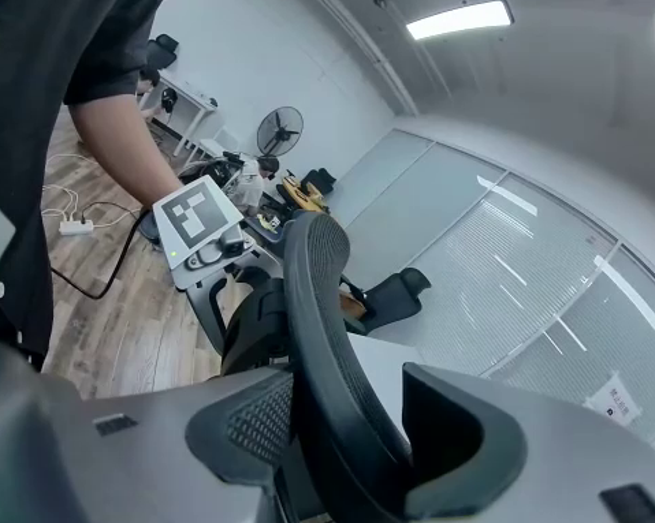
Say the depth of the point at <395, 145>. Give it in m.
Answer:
2.43
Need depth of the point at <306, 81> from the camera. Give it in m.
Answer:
2.26
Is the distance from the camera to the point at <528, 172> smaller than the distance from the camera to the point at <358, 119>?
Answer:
yep
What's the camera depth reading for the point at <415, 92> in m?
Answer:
2.48
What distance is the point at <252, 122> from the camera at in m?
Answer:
2.40
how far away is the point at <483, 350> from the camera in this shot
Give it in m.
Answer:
1.00
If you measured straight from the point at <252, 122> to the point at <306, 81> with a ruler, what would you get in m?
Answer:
0.88
